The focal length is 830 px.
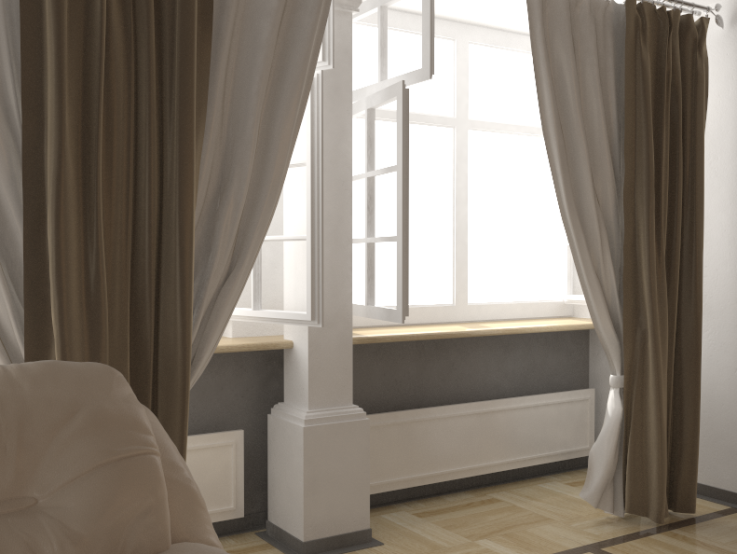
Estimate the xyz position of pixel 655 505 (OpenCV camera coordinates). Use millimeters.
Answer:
(1196, 955, 3484)

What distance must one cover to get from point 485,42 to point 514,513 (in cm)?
230

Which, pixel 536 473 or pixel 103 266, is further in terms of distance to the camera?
pixel 536 473

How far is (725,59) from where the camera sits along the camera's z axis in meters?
3.83

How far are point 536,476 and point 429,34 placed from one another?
233 centimetres

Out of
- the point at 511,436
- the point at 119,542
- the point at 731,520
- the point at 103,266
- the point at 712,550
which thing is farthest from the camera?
the point at 511,436

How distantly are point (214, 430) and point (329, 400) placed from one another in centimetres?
51

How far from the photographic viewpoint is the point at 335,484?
10.4ft

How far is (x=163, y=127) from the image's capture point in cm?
241

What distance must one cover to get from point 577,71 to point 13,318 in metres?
2.40

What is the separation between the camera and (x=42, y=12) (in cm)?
219

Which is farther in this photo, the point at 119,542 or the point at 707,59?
the point at 707,59

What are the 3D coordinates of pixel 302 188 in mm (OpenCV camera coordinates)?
(-254, -337, 3165)

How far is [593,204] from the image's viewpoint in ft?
11.3

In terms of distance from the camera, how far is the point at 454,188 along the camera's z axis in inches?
163

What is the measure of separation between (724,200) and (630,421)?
1133 mm

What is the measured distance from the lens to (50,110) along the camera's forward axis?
2.16m

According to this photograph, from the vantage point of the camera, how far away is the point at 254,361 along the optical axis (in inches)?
135

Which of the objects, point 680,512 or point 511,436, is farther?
point 511,436

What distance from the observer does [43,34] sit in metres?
2.20

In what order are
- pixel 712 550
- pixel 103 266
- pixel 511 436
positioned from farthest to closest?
pixel 511 436 > pixel 712 550 > pixel 103 266

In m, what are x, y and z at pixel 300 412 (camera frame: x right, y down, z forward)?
(-0.26, 0.52, 3.15)

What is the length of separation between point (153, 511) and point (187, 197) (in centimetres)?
104
